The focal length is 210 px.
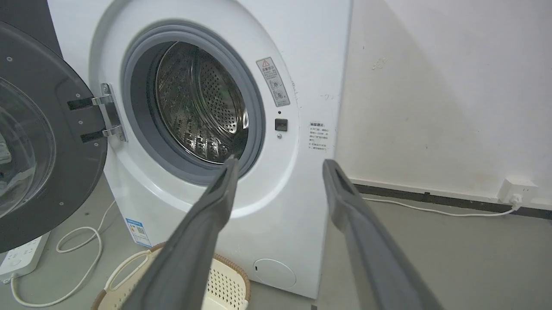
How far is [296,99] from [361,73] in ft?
1.797

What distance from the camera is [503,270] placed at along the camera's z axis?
1.950 ft

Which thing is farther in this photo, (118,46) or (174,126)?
(174,126)

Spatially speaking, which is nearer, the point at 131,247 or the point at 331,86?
the point at 331,86

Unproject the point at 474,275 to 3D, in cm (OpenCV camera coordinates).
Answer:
(59.2, 36.2, 59.0)

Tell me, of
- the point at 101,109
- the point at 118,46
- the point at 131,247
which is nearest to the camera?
the point at 118,46

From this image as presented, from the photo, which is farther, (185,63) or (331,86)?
(185,63)

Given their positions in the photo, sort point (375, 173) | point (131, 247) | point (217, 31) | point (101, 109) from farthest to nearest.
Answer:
1. point (375, 173)
2. point (131, 247)
3. point (101, 109)
4. point (217, 31)

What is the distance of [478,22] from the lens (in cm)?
59.2

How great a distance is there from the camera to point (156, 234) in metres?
0.632

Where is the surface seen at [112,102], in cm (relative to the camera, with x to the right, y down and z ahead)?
(-37.5, -11.9, 47.9)

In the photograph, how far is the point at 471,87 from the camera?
0.668m

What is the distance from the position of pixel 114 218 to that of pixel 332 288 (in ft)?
2.869

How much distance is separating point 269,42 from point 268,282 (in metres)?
0.571

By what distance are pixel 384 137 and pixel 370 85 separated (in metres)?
0.209

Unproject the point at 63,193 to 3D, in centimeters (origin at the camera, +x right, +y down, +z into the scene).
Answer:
(-47.2, 8.9, 45.2)

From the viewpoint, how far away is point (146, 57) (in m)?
0.423

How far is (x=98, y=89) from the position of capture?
0.472m

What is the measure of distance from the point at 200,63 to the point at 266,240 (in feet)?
1.384

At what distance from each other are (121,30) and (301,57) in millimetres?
365

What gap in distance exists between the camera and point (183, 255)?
65 millimetres

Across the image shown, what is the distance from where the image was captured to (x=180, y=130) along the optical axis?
563 mm

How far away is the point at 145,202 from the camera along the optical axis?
0.579 m
